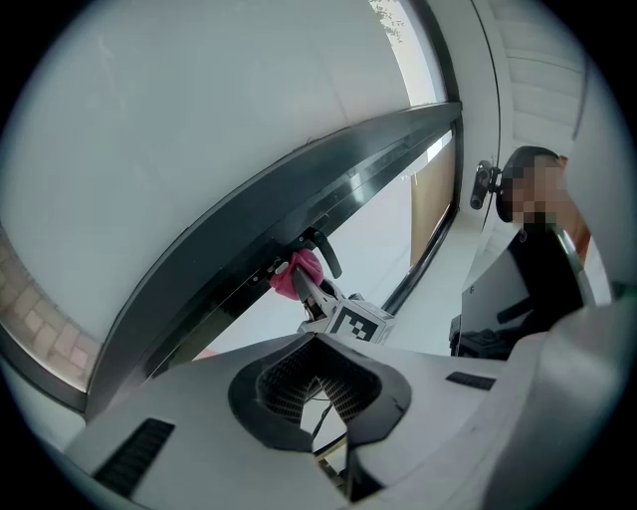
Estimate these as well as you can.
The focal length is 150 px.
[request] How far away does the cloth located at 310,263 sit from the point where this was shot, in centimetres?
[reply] 28.2 cm
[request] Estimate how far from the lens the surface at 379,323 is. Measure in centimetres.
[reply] 17.8 cm
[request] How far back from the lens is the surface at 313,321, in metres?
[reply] 0.246 m
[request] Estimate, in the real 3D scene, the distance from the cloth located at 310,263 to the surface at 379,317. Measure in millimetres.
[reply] 154 mm
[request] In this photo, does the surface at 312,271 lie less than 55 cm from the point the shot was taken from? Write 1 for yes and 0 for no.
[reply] 1
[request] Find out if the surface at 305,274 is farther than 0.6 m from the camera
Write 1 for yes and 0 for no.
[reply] 0
